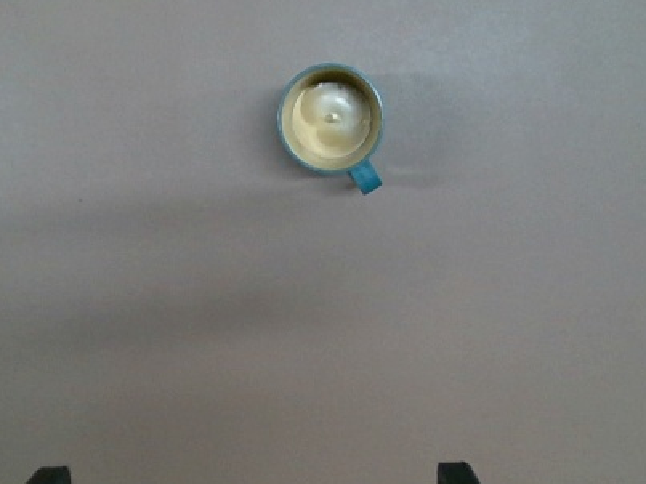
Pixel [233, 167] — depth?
Somewhere near 58.2 centimetres.
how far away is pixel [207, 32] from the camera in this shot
56.0 centimetres, roughly.
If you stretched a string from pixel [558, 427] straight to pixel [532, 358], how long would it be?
Somewhere around 7.8 centimetres.
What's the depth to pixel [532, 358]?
Maybe 61.0 centimetres.
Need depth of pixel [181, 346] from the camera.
It's roughly 61.7 centimetres from the lens.
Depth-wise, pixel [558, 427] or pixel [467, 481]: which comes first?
Pixel [467, 481] is nearer.
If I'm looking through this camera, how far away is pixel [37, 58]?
Estimated at 56.7 centimetres.
